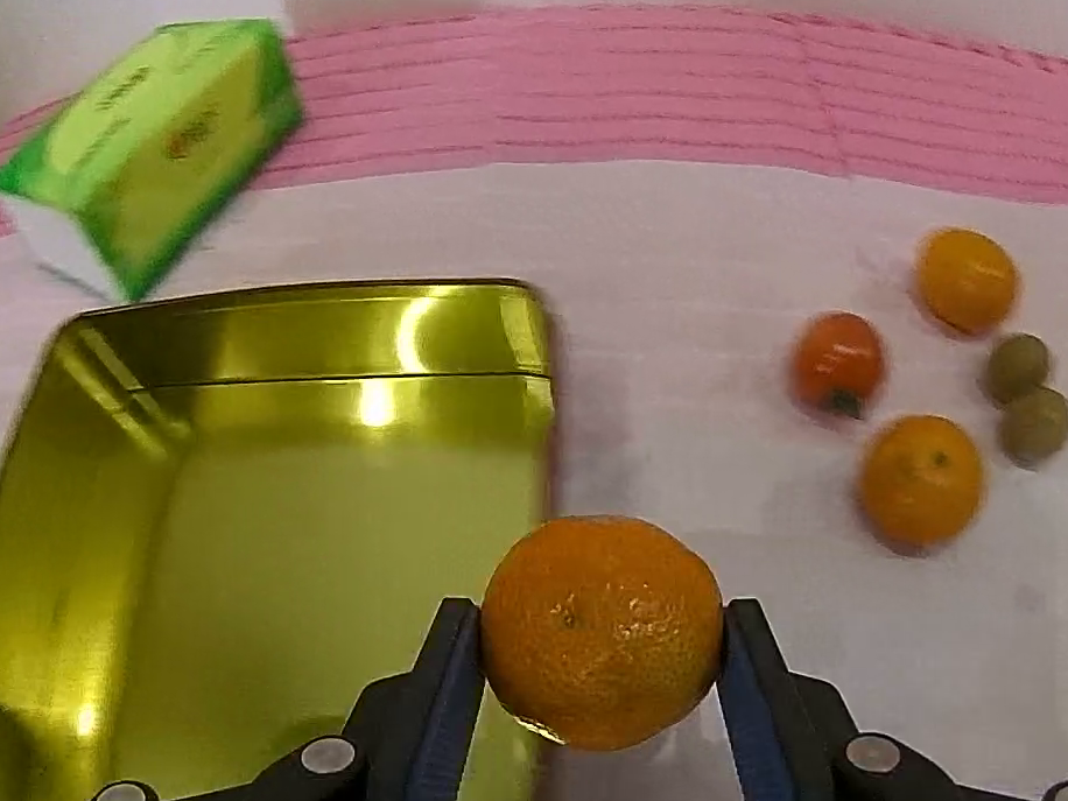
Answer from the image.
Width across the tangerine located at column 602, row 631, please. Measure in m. I'd put it at 0.039 m.
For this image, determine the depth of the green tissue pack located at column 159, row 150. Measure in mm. Maybe 237 mm.
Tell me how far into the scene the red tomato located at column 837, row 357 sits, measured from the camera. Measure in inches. 8.1 in from the camera.
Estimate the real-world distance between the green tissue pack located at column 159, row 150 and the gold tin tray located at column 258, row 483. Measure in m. About 0.152 m, straight-line.
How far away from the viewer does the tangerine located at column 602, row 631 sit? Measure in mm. 105 mm.
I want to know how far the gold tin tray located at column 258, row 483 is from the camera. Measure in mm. It's about 212 mm away.
